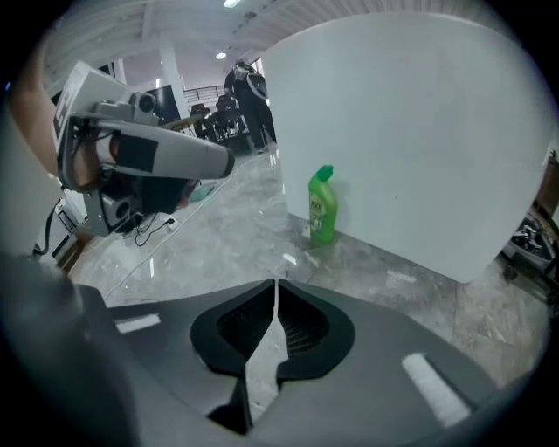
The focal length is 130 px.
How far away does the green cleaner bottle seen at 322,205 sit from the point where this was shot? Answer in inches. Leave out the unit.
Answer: 11.4
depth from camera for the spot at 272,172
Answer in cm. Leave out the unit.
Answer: 89.3
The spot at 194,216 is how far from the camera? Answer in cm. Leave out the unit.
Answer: 60.4
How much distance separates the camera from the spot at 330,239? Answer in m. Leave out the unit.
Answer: 0.357
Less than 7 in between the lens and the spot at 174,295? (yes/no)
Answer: no
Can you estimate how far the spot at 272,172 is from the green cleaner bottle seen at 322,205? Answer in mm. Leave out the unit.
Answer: 693
